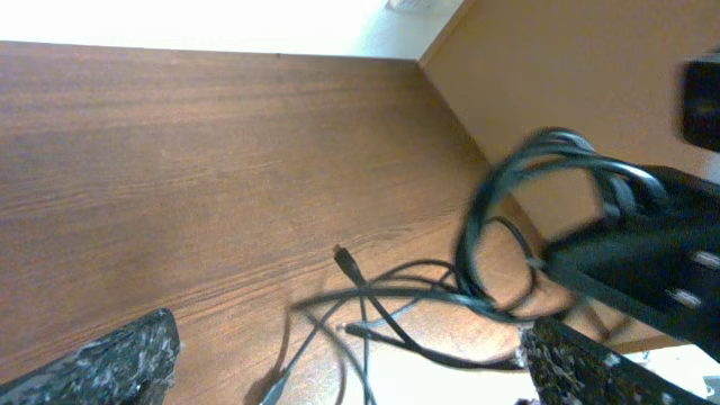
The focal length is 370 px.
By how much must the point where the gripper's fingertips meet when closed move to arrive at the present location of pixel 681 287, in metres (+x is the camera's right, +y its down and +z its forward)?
(0.144, 0.004, 0.066)

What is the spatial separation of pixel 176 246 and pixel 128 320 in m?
0.092

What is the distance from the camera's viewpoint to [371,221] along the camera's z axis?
606 millimetres

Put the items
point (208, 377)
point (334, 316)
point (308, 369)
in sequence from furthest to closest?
point (334, 316), point (308, 369), point (208, 377)

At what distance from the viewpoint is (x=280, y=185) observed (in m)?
0.549

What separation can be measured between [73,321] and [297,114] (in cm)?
43.7

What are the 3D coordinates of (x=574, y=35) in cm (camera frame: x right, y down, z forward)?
(43.1, -33.8, 73.0)

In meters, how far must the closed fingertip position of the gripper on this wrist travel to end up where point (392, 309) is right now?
0.459

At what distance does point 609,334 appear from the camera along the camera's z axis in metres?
0.789

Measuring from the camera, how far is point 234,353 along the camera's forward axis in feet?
1.313

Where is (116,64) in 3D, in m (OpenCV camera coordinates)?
(-0.346, -0.196, 0.513)

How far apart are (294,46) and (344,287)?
1.590 ft

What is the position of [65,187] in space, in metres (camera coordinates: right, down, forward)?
(-0.327, -0.018, 0.401)

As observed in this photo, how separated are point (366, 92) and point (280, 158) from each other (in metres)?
0.305

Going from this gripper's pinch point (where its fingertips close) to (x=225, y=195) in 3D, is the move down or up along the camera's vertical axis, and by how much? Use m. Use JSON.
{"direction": "up", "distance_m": 0.045}

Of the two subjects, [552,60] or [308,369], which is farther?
[552,60]

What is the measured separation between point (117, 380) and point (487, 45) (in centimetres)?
95.7

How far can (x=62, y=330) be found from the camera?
13.28 inches

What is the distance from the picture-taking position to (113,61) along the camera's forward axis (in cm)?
51.3

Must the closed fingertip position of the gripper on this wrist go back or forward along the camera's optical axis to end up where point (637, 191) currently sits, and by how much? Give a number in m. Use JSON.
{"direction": "forward", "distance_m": 0.084}

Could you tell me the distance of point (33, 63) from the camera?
454mm

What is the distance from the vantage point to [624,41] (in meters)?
0.673

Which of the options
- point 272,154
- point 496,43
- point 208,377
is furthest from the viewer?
point 496,43

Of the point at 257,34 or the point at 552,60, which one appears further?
the point at 552,60

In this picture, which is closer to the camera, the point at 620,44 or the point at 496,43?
the point at 620,44

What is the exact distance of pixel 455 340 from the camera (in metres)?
0.565

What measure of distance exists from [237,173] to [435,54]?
681mm
